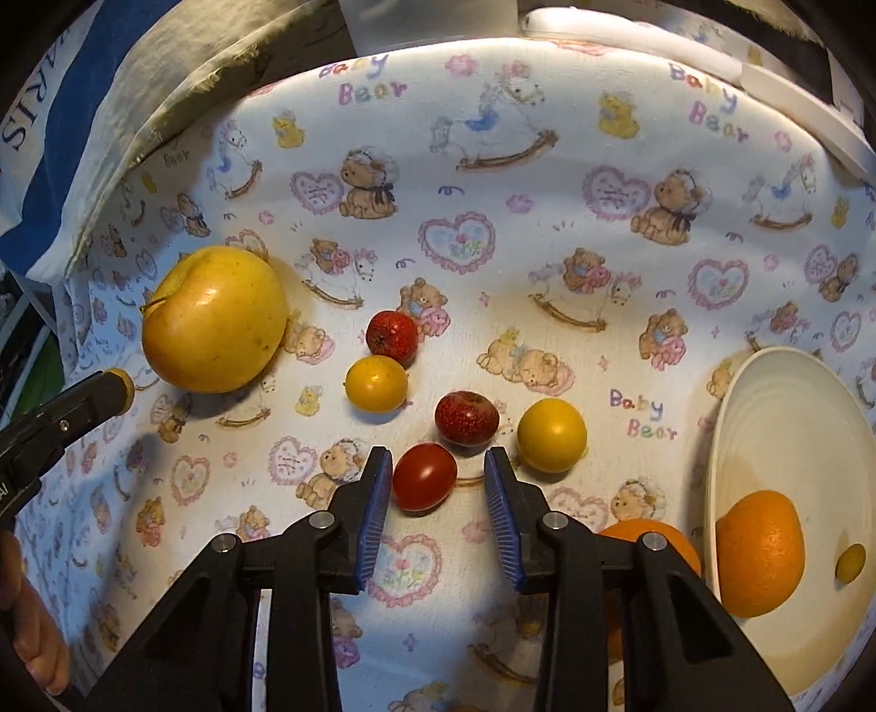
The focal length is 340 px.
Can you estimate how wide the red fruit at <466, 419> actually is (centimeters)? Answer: 2.6
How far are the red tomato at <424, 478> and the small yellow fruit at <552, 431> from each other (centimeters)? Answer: 5.0
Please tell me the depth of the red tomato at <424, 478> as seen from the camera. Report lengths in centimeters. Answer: 12.0
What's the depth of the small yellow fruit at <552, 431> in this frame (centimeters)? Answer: 11.8
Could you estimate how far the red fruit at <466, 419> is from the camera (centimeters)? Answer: 12.9
